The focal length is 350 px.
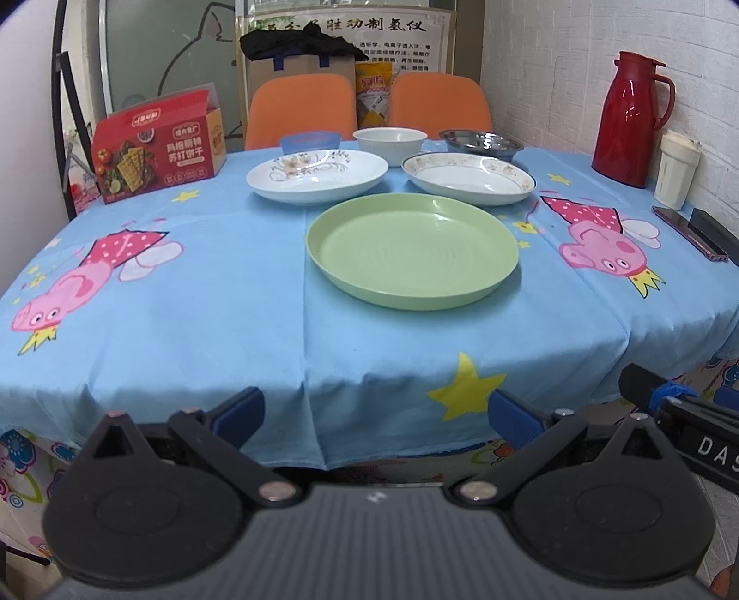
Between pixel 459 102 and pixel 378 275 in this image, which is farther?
pixel 459 102

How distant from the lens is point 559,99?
0.85 metres

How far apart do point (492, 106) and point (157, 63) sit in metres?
1.63

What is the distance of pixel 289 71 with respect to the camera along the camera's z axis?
3.604 feet

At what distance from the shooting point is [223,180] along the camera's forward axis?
49.3 cm

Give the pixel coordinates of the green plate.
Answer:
(413, 249)

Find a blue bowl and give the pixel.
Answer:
[311, 140]

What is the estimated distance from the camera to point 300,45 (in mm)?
1038

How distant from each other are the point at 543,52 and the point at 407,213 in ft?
3.43

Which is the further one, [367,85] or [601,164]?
[367,85]

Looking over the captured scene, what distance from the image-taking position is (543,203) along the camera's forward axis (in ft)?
1.39

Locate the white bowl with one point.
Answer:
(390,140)

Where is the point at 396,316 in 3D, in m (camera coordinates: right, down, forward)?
(0.011, 0.007, 0.240)

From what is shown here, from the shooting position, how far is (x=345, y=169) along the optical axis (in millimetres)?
477

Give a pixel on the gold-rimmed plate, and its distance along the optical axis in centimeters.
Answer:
(469, 178), 46.8 centimeters

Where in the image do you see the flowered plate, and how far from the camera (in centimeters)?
(318,174), 47.4 centimeters

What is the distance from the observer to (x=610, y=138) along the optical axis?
1.806ft

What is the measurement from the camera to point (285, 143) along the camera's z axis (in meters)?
0.49

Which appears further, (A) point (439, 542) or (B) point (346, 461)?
(B) point (346, 461)

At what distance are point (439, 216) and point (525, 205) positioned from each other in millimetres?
131

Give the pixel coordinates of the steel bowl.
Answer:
(479, 142)

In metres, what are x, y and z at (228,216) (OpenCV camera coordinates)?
(-0.184, -0.109, 0.378)

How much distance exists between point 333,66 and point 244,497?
1.48 meters
